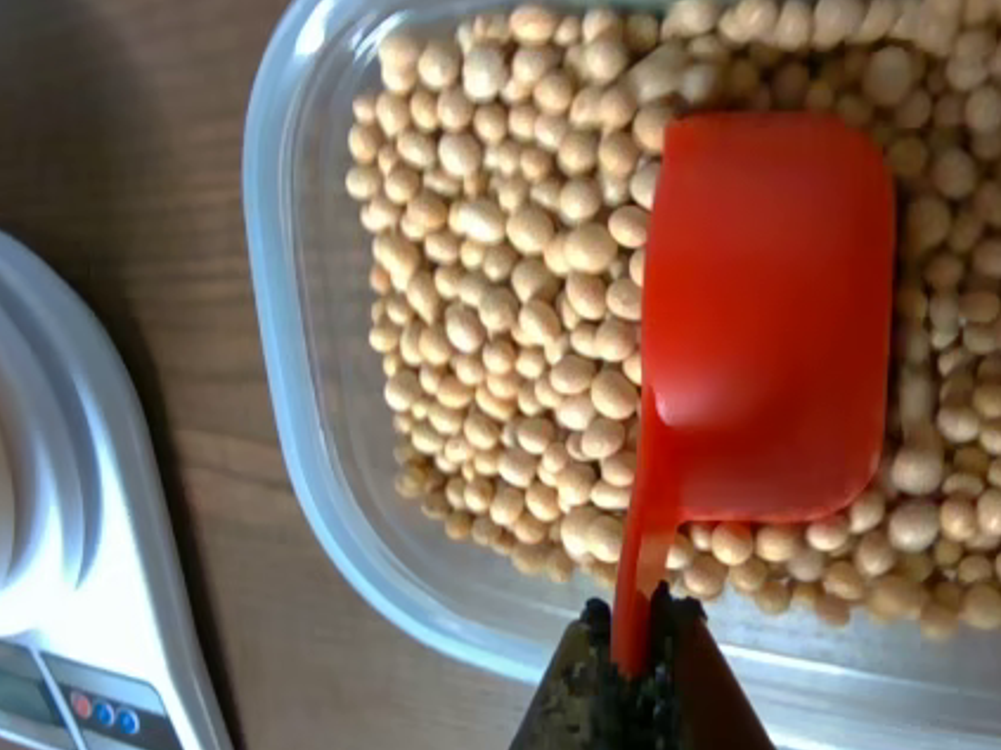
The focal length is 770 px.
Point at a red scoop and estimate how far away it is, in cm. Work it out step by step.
Location: (772, 223)
Endpoints: (644, 387), (884, 409)
Size in the image = sqrt((884 - 644)**2 + (409 - 387)**2) = 241 px
Real size ~ 3.2 cm
Distance = focal length * real size / size in the image = 770 * 3.2 / 241 = 10.2 cm
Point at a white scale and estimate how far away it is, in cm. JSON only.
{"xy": [79, 670], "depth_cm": 28.5}
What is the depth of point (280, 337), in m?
0.129
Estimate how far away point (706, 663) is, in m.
0.075
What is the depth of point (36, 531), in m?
0.239
